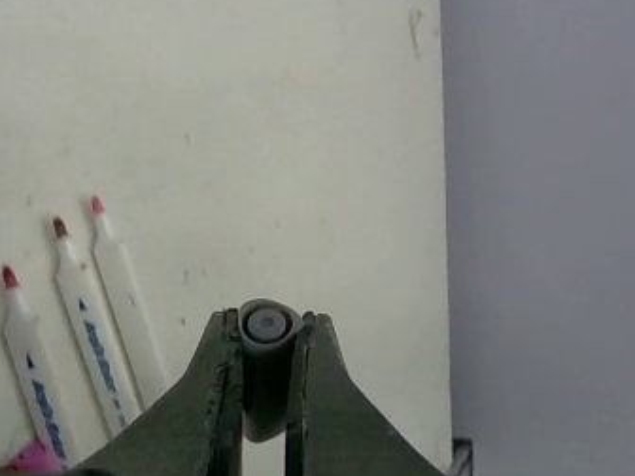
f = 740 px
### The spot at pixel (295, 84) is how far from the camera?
0.447 meters

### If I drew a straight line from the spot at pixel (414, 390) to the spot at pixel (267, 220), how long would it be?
0.312 meters

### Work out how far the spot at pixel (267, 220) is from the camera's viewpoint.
0.418 meters

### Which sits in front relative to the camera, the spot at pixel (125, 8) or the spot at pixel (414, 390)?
The spot at pixel (125, 8)

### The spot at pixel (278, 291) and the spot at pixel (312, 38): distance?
0.165 meters

